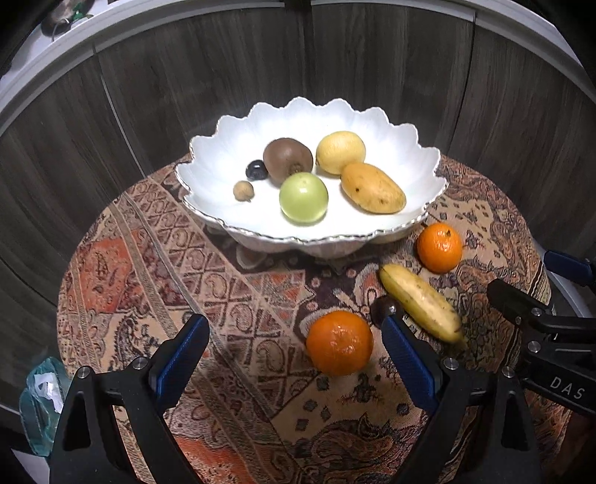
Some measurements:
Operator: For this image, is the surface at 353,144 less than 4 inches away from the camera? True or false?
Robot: False.
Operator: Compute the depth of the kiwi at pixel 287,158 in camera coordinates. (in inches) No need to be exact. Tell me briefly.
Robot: Its depth is about 9 inches.
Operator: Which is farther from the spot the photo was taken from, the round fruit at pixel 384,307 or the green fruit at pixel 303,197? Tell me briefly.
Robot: The green fruit is more distant.
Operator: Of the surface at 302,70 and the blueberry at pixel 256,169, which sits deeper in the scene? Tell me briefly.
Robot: That would be the surface at 302,70.
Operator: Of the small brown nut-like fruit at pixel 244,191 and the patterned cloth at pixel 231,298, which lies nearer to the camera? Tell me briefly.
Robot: The patterned cloth is closer to the camera.
